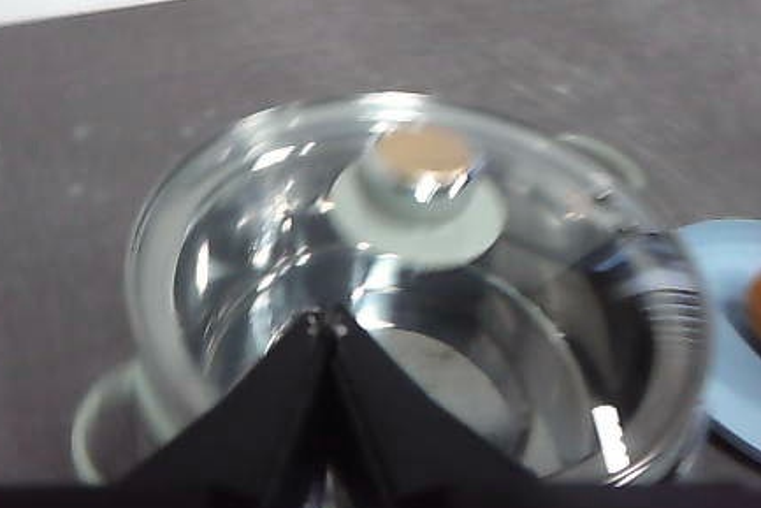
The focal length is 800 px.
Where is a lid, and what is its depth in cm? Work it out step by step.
Position in the image: (600, 375)
Opposite edges: (134, 236), (703, 316)
Size in the image = sqrt((703 - 134)^2 + (316 - 236)^2) = 575 px
Real size ≈ 24.4 cm
Depth = focal length * real size / size in the image = 800 * 24.4 / 575 = 33.9 cm
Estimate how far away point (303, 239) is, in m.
0.403
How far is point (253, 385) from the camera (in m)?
0.100
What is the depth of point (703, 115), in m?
0.681
